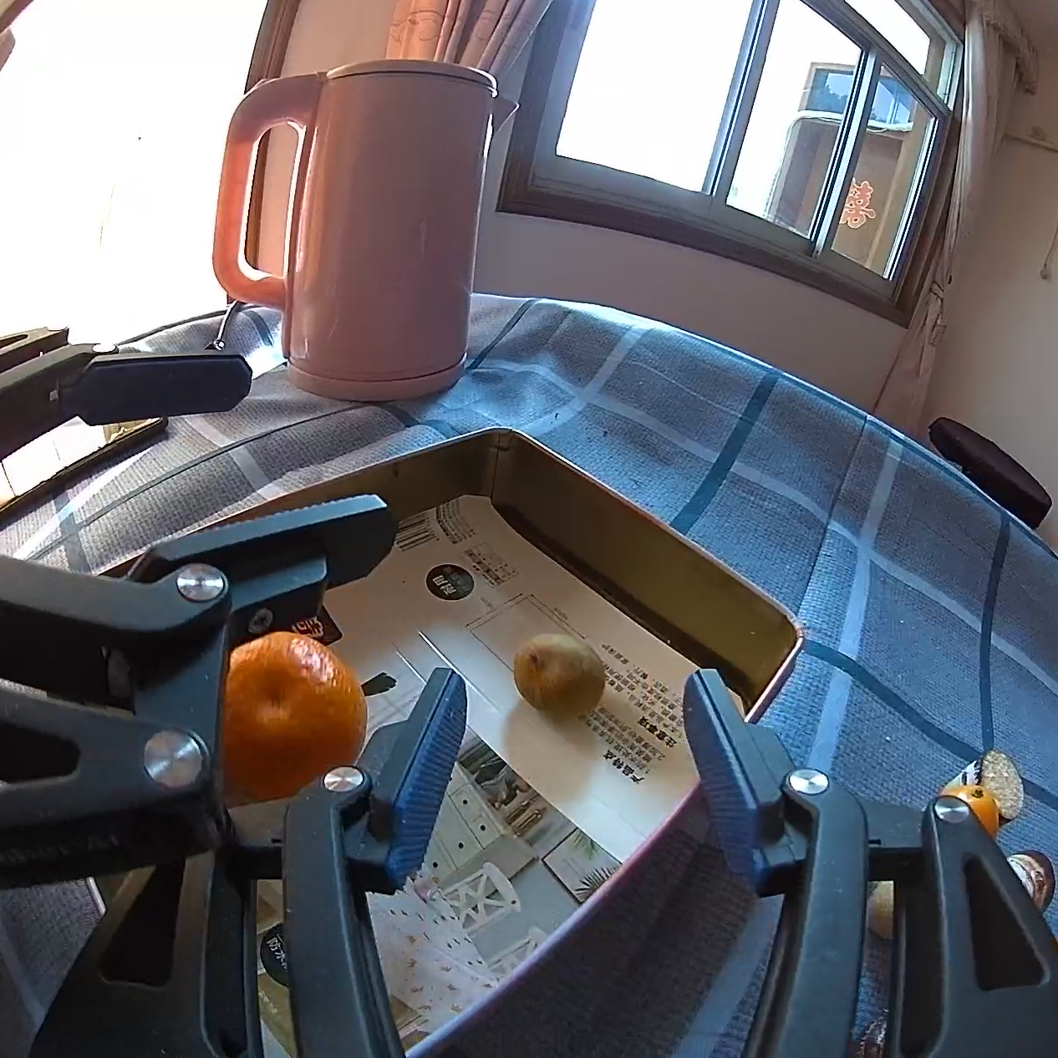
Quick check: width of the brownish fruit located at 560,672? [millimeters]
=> The brownish fruit located at 560,672 is roughly 31 millimeters across.
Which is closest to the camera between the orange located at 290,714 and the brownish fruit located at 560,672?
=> Of the orange located at 290,714 and the brownish fruit located at 560,672, the camera is closer to the orange.
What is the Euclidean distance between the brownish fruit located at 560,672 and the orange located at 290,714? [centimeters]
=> The segment joining the brownish fruit located at 560,672 and the orange located at 290,714 has a length of 7.9 centimeters.
